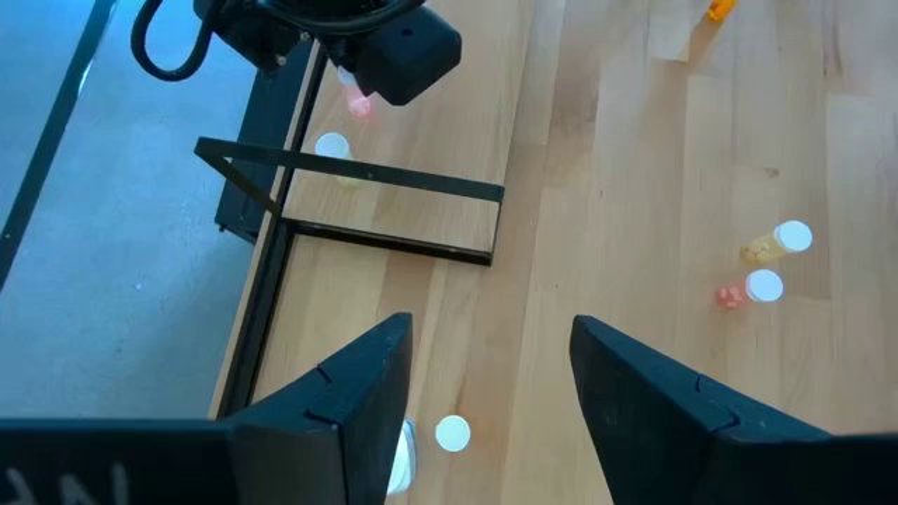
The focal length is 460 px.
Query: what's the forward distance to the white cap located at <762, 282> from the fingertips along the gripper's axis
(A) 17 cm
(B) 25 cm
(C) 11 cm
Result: B
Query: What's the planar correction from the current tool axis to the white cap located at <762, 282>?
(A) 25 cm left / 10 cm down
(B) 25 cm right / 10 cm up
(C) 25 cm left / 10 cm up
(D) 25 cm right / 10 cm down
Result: D
